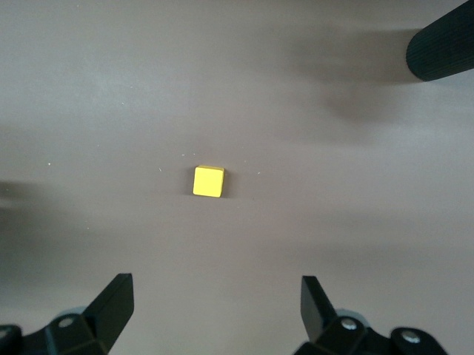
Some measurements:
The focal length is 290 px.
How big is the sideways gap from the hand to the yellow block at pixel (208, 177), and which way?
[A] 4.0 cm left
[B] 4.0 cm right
[A]
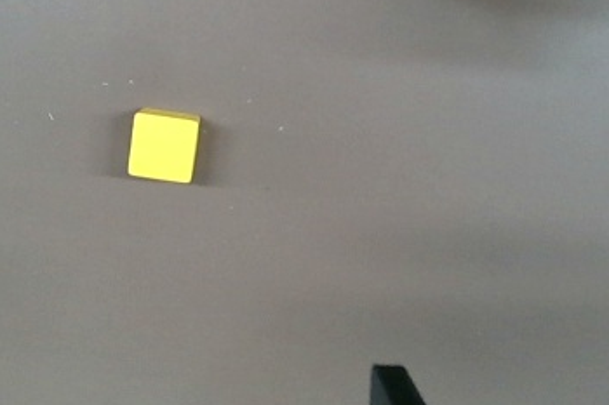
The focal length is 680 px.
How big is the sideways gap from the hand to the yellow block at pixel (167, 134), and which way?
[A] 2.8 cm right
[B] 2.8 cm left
[B]
